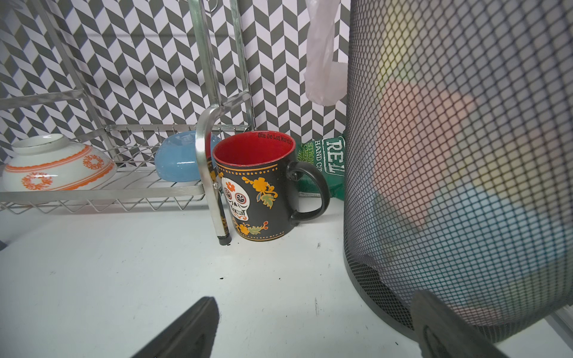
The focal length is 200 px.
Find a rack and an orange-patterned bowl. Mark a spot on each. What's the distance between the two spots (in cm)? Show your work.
Rack: at (140, 178), depth ≈ 39.8 cm
Orange-patterned bowl: at (62, 168), depth ≈ 24.3 cm
Offset across the image ≈ 2.6 cm
Depth offset = 39.8 - 24.3 = 15.5 cm
Straight-line distance = √(offset across the image² + depth offset²) = √(2.6² + 15.5²) = 15.7 cm
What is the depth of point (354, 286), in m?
0.214
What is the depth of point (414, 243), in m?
0.138
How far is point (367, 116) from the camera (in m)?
0.133
